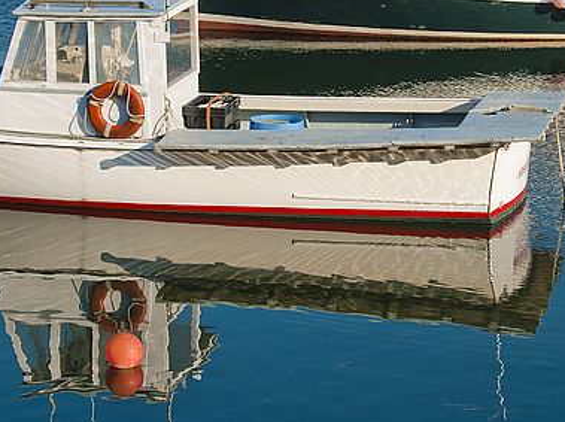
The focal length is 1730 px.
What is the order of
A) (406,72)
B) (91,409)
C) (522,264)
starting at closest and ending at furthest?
1. (91,409)
2. (522,264)
3. (406,72)

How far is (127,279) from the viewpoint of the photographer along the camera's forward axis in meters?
18.8

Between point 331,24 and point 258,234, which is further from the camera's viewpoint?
point 331,24

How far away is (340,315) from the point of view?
17.8 meters

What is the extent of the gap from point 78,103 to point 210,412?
5.63 meters

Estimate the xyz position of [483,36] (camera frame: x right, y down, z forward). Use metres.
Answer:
(3.47, -3.00, 29.73)

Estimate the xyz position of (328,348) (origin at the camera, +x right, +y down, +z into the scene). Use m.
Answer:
(0.45, 1.33, 16.78)

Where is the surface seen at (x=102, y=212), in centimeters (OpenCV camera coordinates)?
(-214, 2, 2042)

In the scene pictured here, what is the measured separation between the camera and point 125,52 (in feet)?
64.5

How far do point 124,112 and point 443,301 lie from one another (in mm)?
4260

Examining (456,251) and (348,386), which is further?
(456,251)

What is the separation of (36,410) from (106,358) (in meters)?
1.52

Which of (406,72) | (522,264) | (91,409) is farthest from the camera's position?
(406,72)

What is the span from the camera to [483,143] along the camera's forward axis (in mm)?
19223

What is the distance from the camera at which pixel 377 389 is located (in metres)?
15.7

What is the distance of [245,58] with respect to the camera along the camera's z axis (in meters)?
30.1

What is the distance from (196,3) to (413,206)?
368 centimetres

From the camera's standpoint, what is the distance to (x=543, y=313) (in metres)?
17.7

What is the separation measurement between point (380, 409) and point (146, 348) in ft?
9.50

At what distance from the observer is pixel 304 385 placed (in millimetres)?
15760

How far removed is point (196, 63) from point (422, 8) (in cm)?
910

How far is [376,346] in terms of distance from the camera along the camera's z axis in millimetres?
16851
